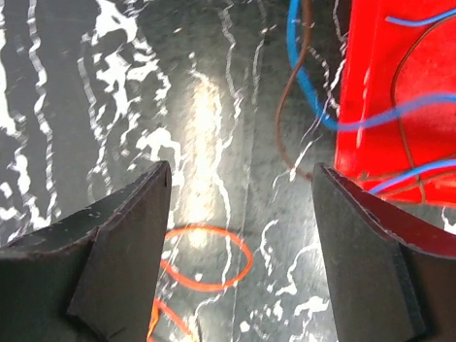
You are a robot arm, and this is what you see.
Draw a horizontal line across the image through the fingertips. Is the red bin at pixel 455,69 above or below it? Above
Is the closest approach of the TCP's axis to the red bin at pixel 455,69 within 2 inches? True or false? False
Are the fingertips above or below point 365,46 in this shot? Below
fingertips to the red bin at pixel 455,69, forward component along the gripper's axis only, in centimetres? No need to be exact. Around 7 centimetres
